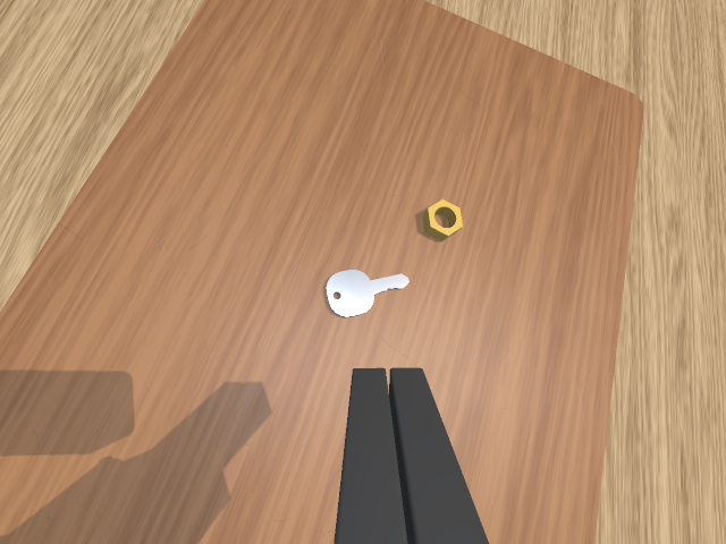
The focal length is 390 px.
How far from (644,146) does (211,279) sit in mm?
301

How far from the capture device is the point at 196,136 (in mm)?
216

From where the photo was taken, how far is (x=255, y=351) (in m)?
0.191

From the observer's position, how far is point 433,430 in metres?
0.078

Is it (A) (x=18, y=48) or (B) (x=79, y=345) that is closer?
(B) (x=79, y=345)

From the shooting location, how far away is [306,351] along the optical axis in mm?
195

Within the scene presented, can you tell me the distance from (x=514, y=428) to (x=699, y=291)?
16.0 cm

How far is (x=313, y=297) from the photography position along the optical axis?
20.4 centimetres

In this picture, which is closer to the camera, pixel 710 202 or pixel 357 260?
pixel 357 260

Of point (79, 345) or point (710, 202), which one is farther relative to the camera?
point (710, 202)

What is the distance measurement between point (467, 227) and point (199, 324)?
0.156m

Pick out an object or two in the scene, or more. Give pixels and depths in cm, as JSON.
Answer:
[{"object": "key", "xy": [359, 291], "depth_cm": 20.5}, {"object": "nut", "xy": [448, 214], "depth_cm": 22.7}]

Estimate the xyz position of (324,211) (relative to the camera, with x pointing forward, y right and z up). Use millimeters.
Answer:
(218, -21, 34)

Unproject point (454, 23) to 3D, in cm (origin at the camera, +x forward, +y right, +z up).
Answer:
(27.5, 6.4, 17.5)

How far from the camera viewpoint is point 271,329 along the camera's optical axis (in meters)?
0.195

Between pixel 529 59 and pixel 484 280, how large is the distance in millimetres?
172

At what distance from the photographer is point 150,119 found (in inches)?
8.42

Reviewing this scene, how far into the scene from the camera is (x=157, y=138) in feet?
0.694
